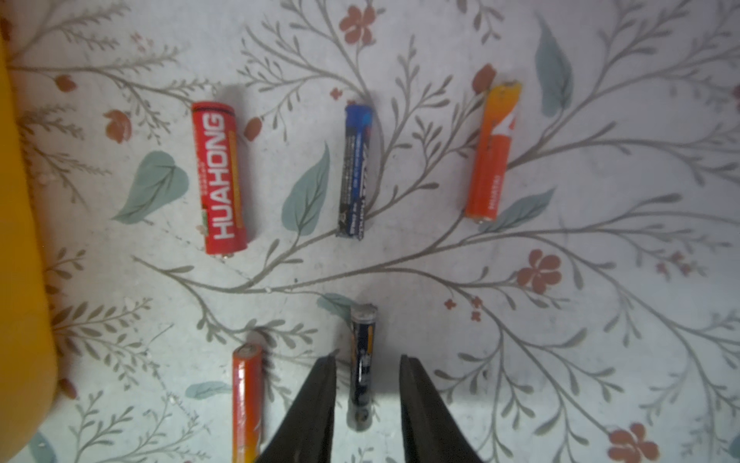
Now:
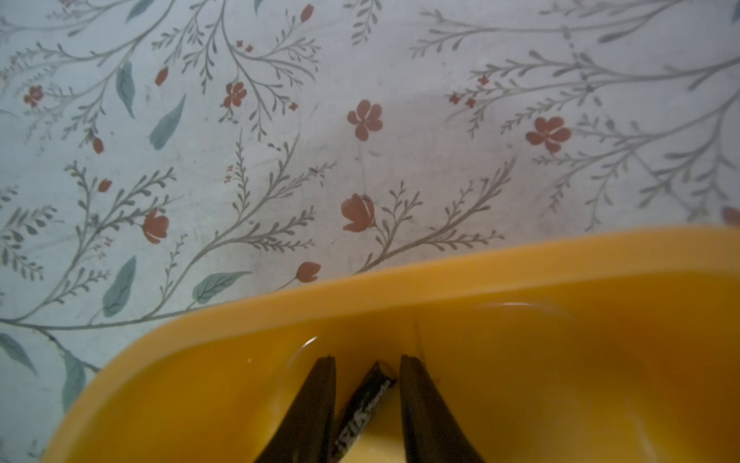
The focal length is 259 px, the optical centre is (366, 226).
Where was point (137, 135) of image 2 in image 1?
out of view
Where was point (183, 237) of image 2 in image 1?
out of view
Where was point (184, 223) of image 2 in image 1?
out of view
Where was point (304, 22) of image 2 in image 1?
out of view
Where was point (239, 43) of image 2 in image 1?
out of view
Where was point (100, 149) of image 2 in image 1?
out of view
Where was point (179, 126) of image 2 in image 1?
out of view
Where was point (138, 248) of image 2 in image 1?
out of view
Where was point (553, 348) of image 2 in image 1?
out of view
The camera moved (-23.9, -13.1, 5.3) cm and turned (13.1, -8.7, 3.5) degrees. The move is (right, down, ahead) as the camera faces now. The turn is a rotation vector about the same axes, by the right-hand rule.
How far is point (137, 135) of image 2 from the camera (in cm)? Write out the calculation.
Match in image 1: out of view, so can't triangulate
Estimated depth ~ 14.3 cm
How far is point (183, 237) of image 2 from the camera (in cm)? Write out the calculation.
Match in image 1: out of view, so can't triangulate
Estimated depth ~ 13.0 cm
